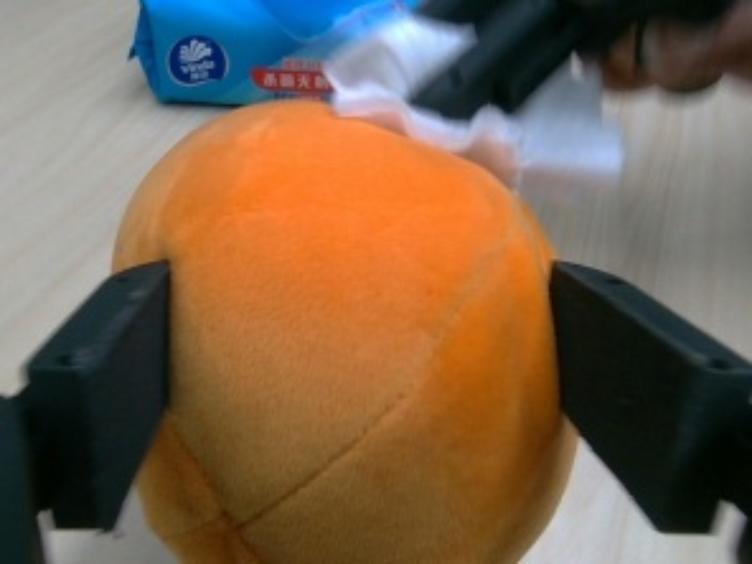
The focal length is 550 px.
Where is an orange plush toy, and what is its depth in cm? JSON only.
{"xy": [364, 443], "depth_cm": 7.2}
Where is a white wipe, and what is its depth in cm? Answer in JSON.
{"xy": [547, 148], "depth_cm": 13.6}
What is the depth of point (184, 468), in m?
0.080
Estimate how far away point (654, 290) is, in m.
0.236
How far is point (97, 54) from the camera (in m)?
0.385
